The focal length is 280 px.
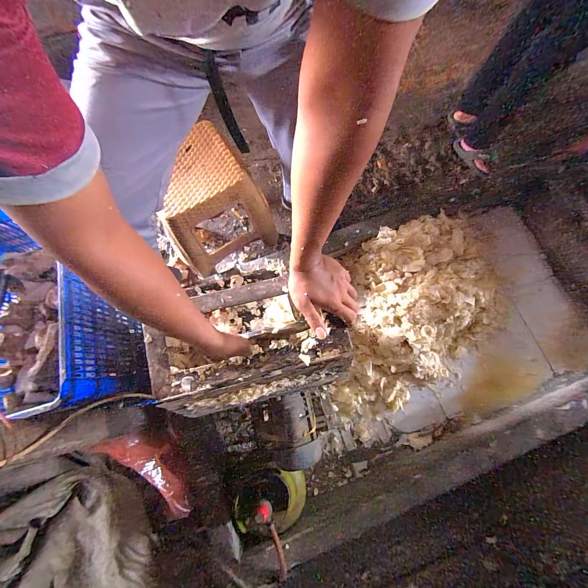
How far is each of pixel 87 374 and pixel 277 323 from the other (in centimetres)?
48.9

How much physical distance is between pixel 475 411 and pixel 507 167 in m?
1.233

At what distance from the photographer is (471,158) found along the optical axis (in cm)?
144.0

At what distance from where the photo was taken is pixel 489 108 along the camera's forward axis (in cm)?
139.1

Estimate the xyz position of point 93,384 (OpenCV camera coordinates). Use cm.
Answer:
(-50.0, 22.7, 71.0)

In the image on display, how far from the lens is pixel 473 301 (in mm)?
1119

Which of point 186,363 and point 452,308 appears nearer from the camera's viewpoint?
point 186,363

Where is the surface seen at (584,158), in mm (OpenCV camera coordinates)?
(1443, -674, 1410)

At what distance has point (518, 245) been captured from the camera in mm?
1435

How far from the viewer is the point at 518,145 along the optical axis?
1.456 m

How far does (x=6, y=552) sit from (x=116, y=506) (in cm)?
26.4

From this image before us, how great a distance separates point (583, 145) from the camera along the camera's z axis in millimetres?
1406

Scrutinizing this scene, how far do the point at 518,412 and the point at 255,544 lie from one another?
114.2cm

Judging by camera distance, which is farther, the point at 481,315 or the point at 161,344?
the point at 481,315

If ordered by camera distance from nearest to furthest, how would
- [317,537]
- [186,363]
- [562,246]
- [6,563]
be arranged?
[186,363]
[6,563]
[317,537]
[562,246]

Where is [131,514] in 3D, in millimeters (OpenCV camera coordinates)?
(-561, 761, 979)

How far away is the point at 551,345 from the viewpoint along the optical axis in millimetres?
1486

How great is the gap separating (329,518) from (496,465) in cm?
69.4

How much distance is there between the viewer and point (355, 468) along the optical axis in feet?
3.701

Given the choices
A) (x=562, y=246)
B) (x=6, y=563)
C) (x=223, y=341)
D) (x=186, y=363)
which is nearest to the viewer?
(x=223, y=341)

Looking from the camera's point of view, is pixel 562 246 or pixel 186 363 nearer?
pixel 186 363

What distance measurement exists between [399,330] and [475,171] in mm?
942

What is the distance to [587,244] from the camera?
1262 millimetres
